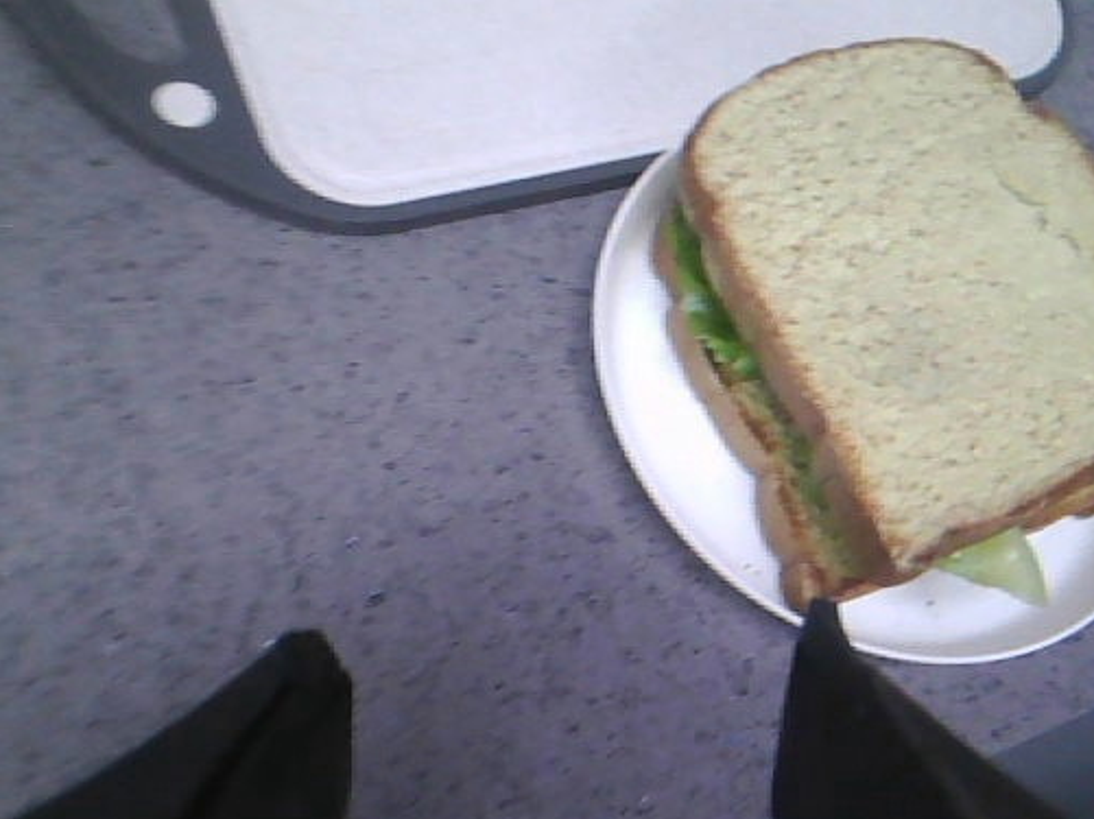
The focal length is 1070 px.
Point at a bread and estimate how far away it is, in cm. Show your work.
Pixel: (955, 311)
Edges: (853, 47), (1069, 501)
Apparent size = sqrt((1069 - 853)^2 + (501 - 47)^2) = 503 px
Real size ≈ 13.8 cm
Distance = focal length * real size / apparent size = 1070 * 13.8 / 503 = 29.4 cm
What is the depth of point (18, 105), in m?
0.31
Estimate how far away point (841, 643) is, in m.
0.12
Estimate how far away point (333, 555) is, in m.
0.28
